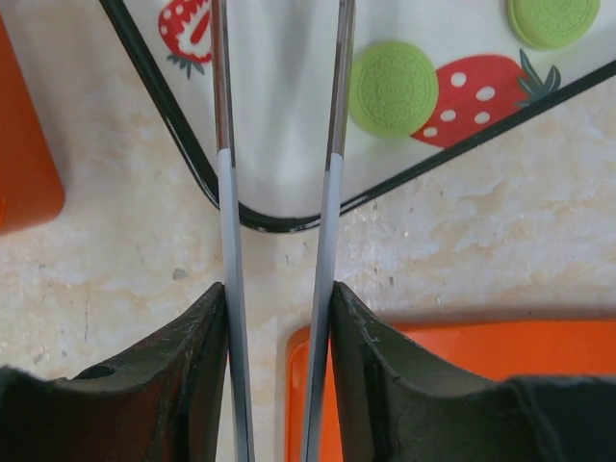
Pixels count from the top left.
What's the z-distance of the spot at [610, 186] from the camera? About 23.1 centimetres.
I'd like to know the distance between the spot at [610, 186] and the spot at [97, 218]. The distance is about 27.1 centimetres.
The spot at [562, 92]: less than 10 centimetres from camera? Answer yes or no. No
